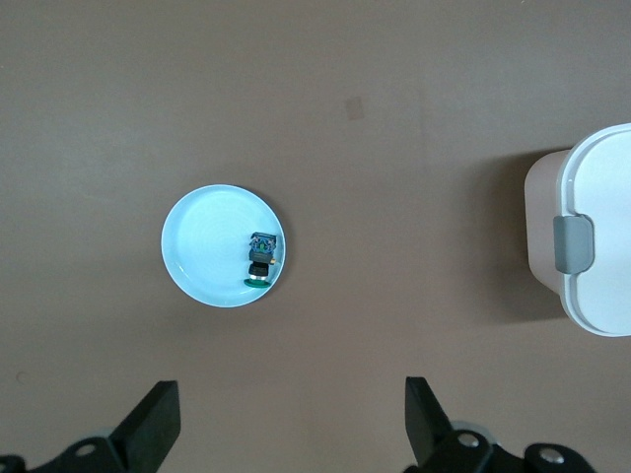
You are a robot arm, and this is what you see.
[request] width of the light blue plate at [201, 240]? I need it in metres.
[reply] approximately 0.183 metres
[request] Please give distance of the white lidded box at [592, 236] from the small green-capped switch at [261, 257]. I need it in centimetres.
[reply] approximately 40.3 centimetres
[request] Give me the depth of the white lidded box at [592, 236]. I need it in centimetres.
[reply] approximately 40.6 centimetres
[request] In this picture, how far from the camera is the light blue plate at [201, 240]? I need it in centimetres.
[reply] approximately 57.8 centimetres
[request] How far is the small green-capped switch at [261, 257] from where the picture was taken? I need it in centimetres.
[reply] approximately 55.0 centimetres
